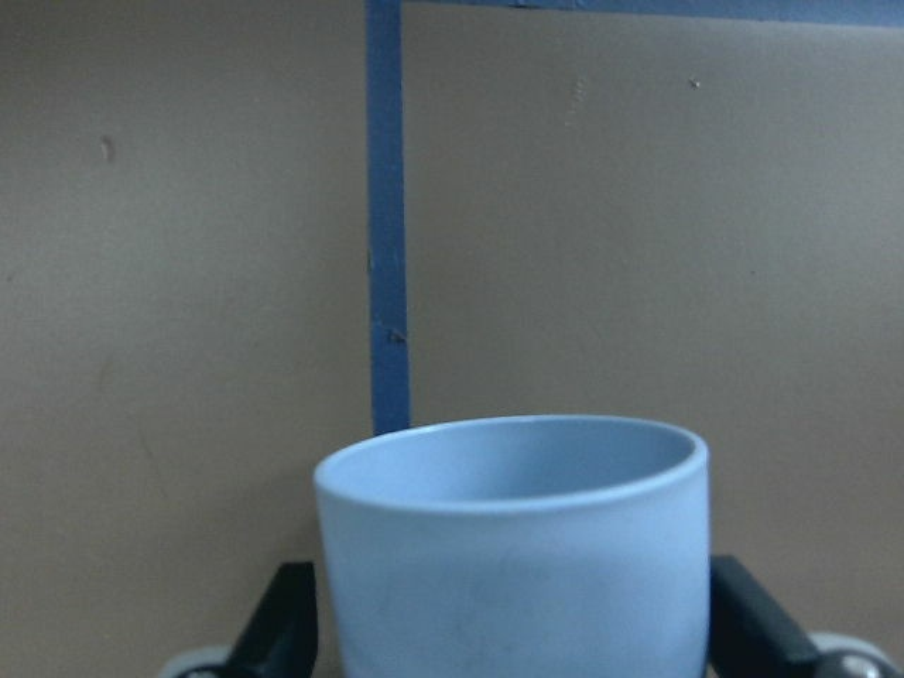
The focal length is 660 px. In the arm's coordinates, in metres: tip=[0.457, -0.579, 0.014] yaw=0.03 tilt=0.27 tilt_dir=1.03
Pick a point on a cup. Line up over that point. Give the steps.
Cup: at (506, 547)
Going straight down, the gripper lands at: (503, 577)
Error right in the image ≈ -0.010 m
Error up in the image ≈ 0.015 m
Image right, in the arm's axes = (cos(yaw), sin(yaw)) = (cos(0.03), sin(0.03)) = (1.000, 0.030)
Image up, in the arm's axes = (-sin(yaw), cos(yaw)) = (-0.030, 1.000)
Move = error right × image right + error up × image up = -0.010 × (1.000, 0.030) + 0.015 × (-0.030, 1.000) = (-0.010, 0.015) m
New position = tip + move = (0.457, -0.579) + (-0.010, 0.015) = (0.447, -0.564) m
Distance to move = √((-0.010)² + 0.015²) = 0.018 m
Lined up before the move (within 0.02 m)? 0.018 < 0.02, so yes
